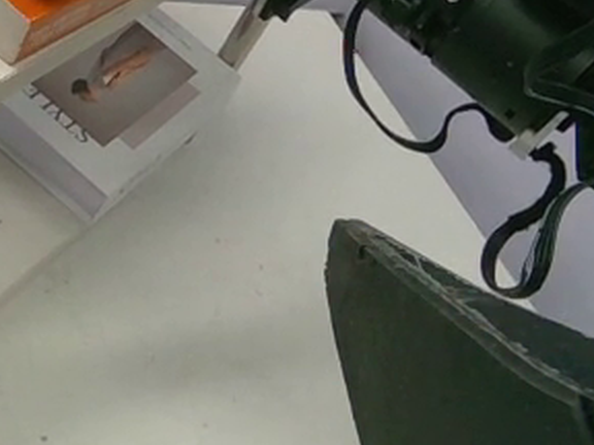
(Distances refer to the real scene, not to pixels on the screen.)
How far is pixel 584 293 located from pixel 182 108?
0.502 m

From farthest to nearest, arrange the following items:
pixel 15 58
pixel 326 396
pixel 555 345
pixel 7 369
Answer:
1. pixel 326 396
2. pixel 7 369
3. pixel 15 58
4. pixel 555 345

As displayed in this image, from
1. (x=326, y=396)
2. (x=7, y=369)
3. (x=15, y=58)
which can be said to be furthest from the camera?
(x=326, y=396)

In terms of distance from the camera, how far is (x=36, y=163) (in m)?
0.663

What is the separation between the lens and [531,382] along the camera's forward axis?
0.089 meters

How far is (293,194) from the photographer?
3.025ft

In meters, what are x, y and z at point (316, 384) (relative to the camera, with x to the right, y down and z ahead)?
(0.012, 0.134, 0.788)

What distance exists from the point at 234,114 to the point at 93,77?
0.257 metres

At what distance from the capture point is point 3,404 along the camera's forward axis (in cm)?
62.1

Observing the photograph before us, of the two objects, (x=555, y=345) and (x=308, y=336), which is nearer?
(x=555, y=345)

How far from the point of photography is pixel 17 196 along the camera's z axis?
2.144ft

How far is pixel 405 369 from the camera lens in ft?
0.389

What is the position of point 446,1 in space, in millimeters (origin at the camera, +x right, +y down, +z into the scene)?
(55, -85, 354)

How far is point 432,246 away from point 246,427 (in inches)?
13.55

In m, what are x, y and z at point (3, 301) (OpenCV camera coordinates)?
(-0.206, 0.058, 0.611)

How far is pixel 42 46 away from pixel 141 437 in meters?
0.400

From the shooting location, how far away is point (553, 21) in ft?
1.140

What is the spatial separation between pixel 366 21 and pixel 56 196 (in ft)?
2.103

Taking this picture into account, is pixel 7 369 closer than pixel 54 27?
No

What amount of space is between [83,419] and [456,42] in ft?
1.378

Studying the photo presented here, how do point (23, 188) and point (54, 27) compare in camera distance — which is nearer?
point (54, 27)

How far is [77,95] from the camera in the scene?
0.691 m

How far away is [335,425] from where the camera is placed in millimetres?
773
